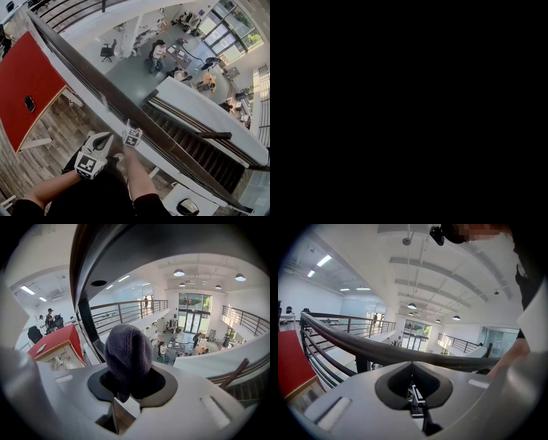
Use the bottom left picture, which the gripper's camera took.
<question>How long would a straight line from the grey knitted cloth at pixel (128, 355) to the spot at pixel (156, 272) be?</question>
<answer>~4.37 meters</answer>
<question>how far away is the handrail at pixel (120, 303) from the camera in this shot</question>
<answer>~1.64 meters</answer>
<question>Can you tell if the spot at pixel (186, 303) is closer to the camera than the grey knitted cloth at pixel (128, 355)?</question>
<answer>No</answer>
